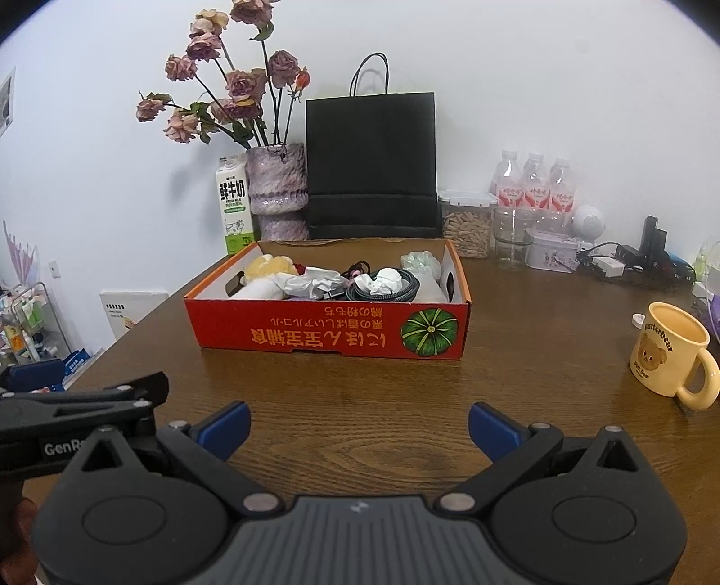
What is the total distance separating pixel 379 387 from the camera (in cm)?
32.8

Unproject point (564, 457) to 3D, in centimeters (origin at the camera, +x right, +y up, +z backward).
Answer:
(5.7, -3.7, -7.5)

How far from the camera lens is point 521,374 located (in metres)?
0.33

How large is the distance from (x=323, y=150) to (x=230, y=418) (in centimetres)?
60.5

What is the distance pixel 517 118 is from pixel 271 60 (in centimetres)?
50.9

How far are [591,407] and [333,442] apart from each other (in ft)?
0.85

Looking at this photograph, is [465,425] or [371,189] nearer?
[465,425]

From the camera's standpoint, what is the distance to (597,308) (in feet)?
1.47

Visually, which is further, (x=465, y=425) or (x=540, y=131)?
(x=540, y=131)

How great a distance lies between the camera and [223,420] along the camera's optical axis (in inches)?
4.12

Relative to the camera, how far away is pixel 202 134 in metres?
0.54

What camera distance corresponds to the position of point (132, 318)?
3.490 feet

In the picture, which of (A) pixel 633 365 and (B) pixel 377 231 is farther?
(B) pixel 377 231

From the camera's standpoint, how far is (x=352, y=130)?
21.96 inches

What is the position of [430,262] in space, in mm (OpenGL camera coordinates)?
(105, 94, -490)

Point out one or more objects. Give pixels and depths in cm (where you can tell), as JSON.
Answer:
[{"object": "coiled dark cable", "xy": [411, 285]}, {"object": "orange cardboard box", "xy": [331, 331], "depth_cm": 35.6}, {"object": "pale green bag", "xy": [421, 261], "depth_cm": 49.1}, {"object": "yellow bear mug", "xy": [671, 356]}, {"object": "yellow plush toy", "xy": [270, 268], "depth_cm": 43.5}]

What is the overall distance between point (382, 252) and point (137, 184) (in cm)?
83.4

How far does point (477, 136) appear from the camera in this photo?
0.60m
